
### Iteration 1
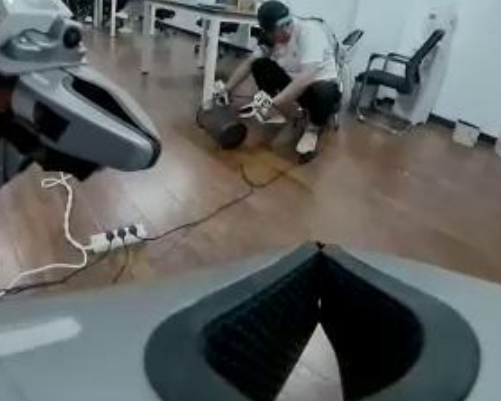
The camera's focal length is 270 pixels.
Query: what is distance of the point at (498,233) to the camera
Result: 1.13m
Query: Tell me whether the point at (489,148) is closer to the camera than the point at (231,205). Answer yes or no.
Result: No
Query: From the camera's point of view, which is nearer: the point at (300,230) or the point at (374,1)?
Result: The point at (300,230)
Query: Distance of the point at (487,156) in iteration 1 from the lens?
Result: 1.87m
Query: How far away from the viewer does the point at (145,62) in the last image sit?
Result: 2.53m

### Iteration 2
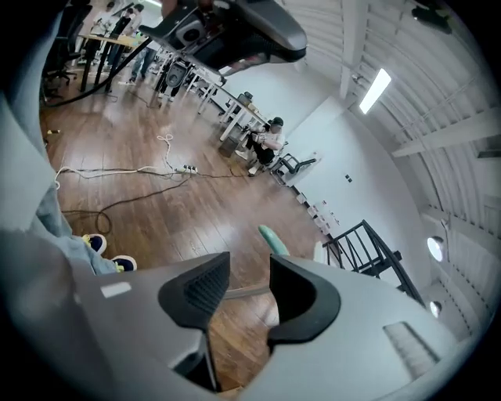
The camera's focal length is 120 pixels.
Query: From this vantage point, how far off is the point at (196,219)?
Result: 0.79m
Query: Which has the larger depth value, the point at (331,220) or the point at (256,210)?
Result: The point at (331,220)
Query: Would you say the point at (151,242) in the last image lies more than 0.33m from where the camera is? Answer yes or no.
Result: Yes
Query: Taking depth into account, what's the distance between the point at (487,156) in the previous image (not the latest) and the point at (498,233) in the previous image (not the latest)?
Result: 1.24m
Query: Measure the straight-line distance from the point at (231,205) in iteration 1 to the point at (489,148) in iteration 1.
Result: 2.54m
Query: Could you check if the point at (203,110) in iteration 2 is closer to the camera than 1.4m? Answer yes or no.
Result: No
